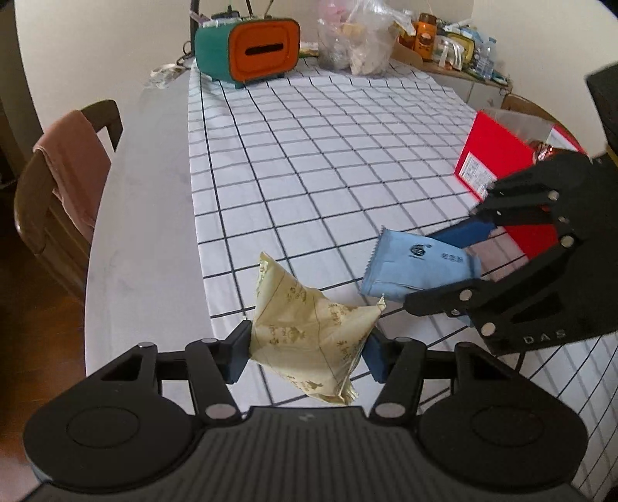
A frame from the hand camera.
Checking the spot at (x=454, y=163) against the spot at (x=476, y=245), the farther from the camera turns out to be the spot at (x=454, y=163).
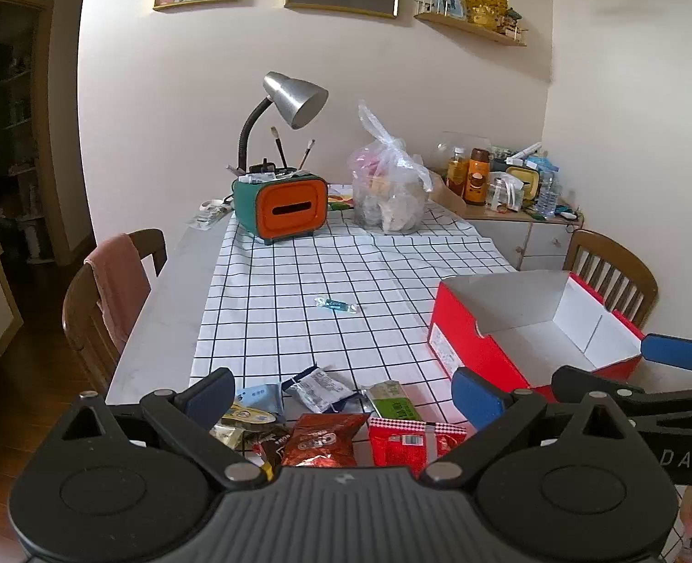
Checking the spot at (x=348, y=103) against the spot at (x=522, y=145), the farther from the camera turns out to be the spot at (x=522, y=145).
